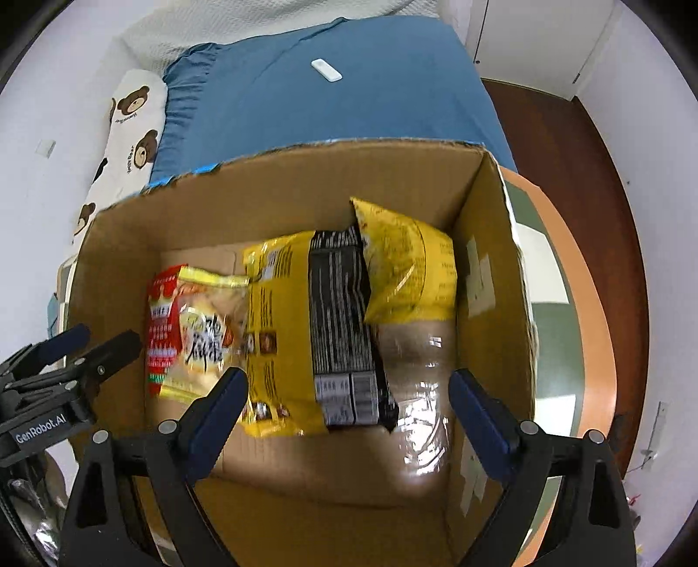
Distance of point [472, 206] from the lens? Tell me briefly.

The camera is 142 millimeters from point [472, 206].

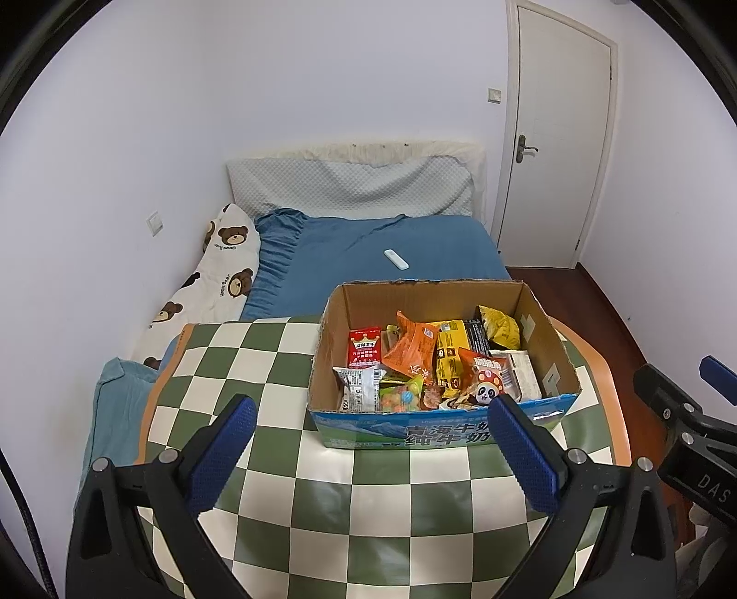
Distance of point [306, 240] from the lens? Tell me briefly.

The camera is 1323 millimeters from point [306, 240].

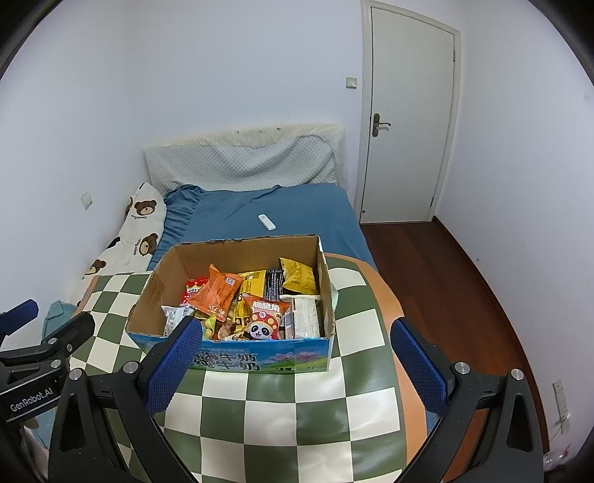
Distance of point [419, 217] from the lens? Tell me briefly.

The camera is 1934 millimeters from point [419, 217].

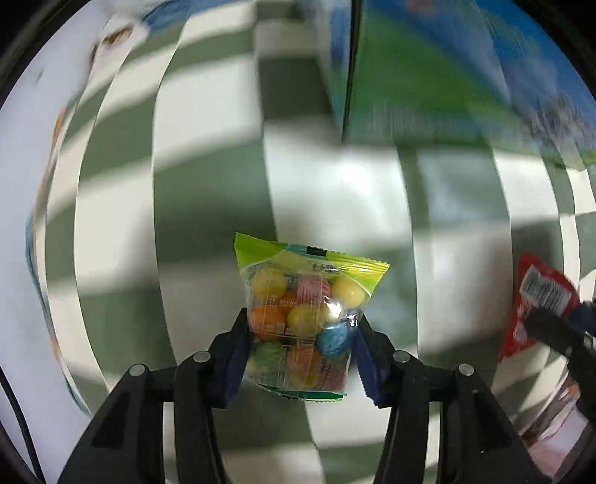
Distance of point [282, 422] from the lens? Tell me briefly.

The camera is 122 millimeters from point [282, 422].

